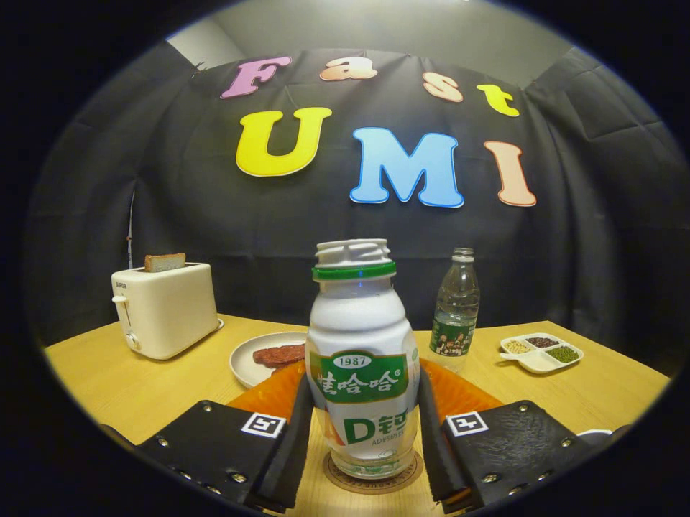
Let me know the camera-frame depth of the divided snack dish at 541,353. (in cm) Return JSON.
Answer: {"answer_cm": 26}
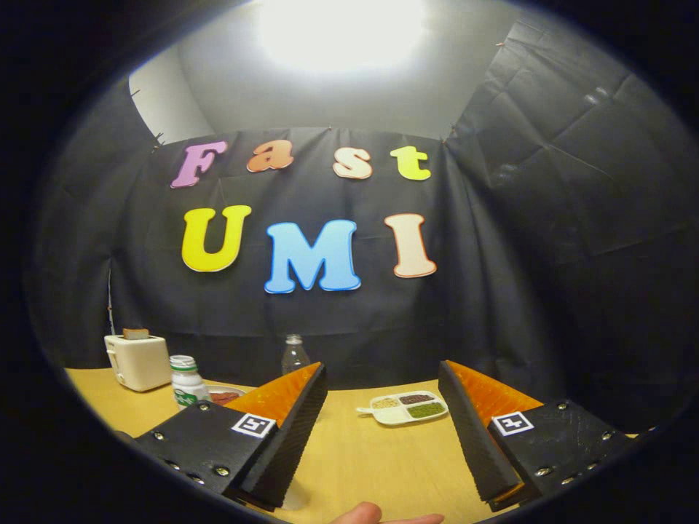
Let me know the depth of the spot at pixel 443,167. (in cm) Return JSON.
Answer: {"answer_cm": 105}
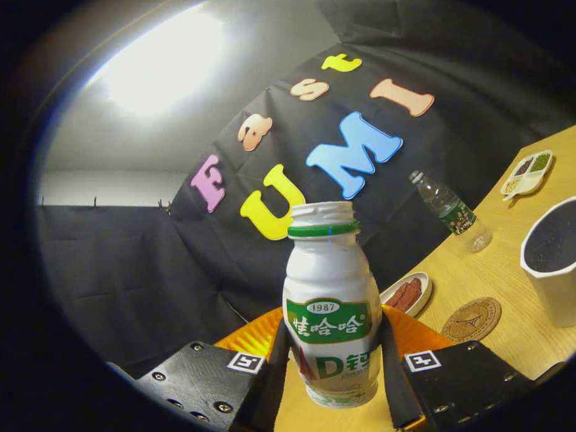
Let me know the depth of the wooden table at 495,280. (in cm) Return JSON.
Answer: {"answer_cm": 14}
